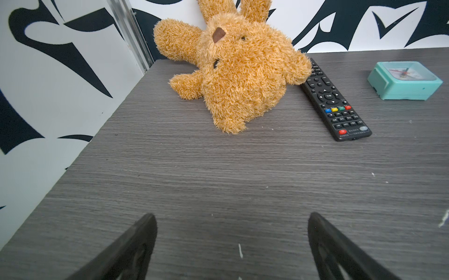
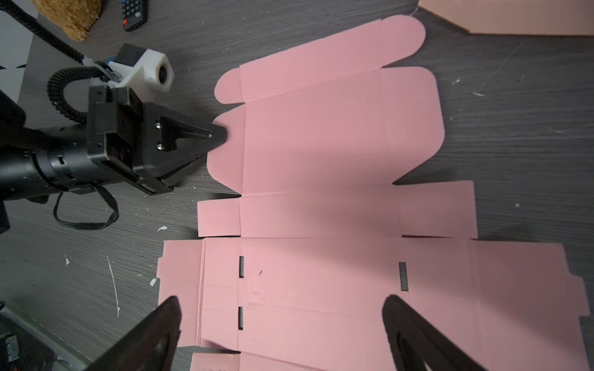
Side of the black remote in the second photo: left.
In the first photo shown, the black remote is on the right.
